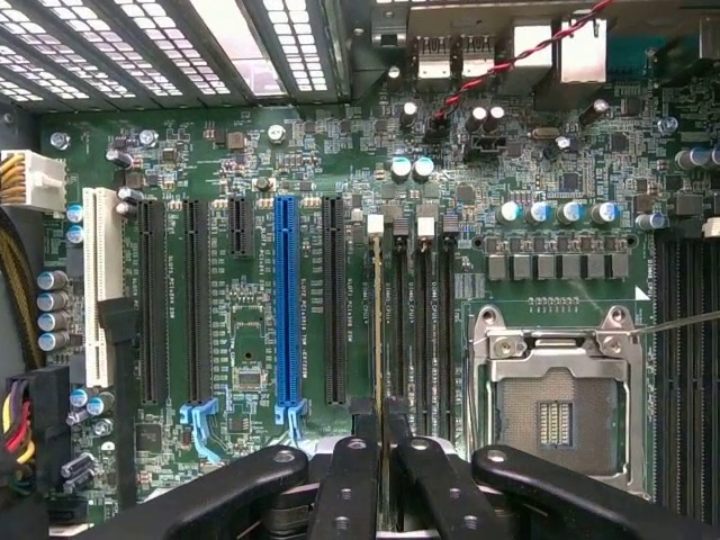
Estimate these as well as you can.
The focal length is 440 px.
For this image, determine the depth of the spot at pixel (690, 71).
a) 11.7 cm b) 17.9 cm c) 27.5 cm
b)
How far off is the spot at pixel (699, 180) from whoever took this picture?
a) 19.1 cm b) 10.7 cm c) 34.1 cm d) 60.9 cm
a)
9.5 cm — is the spot at pixel (239, 419) closer than that to the camera?
a) No b) Yes
a)
From where this photo was taken, how far away is the spot at pixel (462, 402)?
a) 9.6 cm b) 39.3 cm c) 19.4 cm d) 79.4 cm
c)
What's the camera depth reading for the spot at pixel (262, 343)?
a) 9.8 cm b) 20.0 cm c) 14.0 cm d) 28.5 cm
b)
